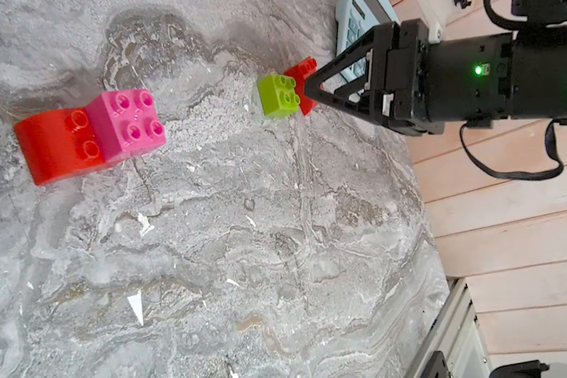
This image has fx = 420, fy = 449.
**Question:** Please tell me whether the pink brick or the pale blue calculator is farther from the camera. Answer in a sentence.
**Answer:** Depth comparison of the pink brick and the pale blue calculator: the farther is the pale blue calculator.

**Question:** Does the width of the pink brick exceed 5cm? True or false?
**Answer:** false

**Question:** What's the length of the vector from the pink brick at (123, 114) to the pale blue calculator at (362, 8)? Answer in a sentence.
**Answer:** Taking depth into account, the pink brick at (123, 114) and the pale blue calculator at (362, 8) are 43.5cm apart.

